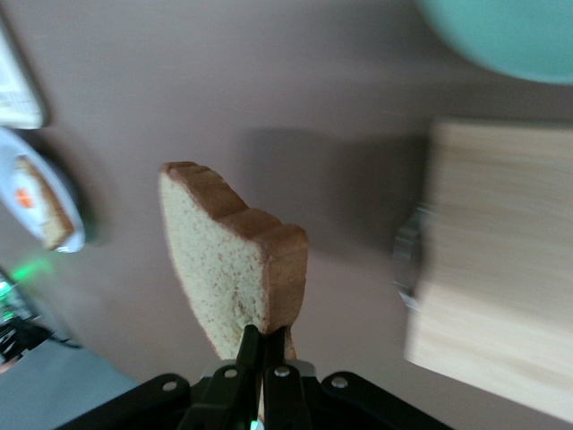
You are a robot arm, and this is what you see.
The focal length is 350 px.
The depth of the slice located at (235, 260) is 15 cm.
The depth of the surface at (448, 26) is 15 cm.
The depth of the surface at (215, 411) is 9 cm.
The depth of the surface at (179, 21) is 28 cm.
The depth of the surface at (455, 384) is 34 cm.
